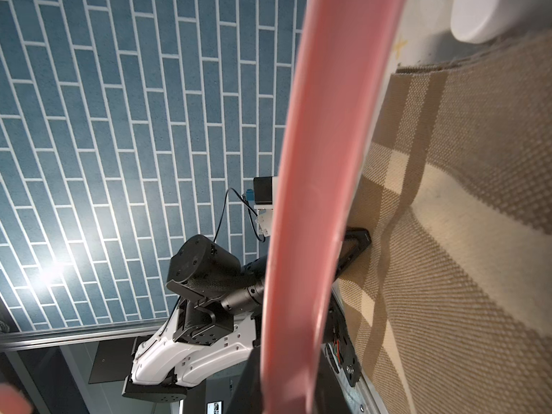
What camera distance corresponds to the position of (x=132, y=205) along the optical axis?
2.059 ft

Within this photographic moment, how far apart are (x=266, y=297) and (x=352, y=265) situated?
0.207 metres

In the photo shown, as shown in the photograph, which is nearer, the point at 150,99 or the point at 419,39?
the point at 419,39

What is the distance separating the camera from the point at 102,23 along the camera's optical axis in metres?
0.495

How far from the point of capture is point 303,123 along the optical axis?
54 mm

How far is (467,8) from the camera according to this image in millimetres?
141

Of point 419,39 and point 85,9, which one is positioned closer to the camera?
point 419,39

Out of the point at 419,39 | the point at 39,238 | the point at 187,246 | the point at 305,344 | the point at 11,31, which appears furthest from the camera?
the point at 39,238

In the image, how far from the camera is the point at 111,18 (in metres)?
0.494

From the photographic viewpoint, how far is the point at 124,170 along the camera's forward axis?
59.6 centimetres

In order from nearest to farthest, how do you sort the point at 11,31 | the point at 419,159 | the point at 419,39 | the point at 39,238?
the point at 419,159
the point at 419,39
the point at 11,31
the point at 39,238

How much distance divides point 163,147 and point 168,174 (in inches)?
2.47

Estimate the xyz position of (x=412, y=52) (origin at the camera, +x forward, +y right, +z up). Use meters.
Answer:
(0.247, 0.137, 0.143)

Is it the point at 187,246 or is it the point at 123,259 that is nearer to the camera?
the point at 187,246

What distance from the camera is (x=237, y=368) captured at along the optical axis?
117.2 cm

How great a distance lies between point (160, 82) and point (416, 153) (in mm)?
552

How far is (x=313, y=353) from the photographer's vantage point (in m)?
0.068

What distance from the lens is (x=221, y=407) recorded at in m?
1.032

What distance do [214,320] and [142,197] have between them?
1.438 feet

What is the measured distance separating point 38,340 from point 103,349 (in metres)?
0.169

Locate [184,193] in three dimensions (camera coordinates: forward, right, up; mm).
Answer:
(637, -236, 31)

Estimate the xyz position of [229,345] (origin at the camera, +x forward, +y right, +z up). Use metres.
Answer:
(0.398, -0.078, -0.215)

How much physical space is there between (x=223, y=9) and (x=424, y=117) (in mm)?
509
